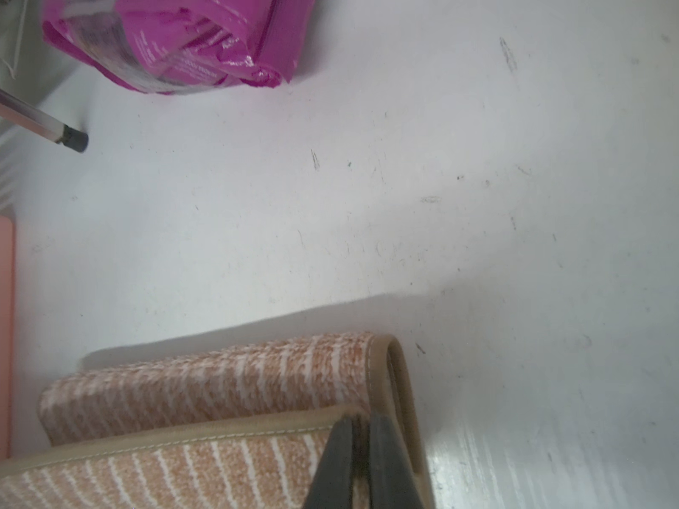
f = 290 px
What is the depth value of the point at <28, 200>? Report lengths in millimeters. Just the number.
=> 254
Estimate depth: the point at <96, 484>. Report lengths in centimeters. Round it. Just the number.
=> 13
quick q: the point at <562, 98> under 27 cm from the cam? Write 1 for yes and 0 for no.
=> 1
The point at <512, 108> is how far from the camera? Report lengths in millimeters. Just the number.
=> 123
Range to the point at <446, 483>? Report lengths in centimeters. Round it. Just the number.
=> 11
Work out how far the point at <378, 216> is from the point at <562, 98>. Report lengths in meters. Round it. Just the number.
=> 0.08
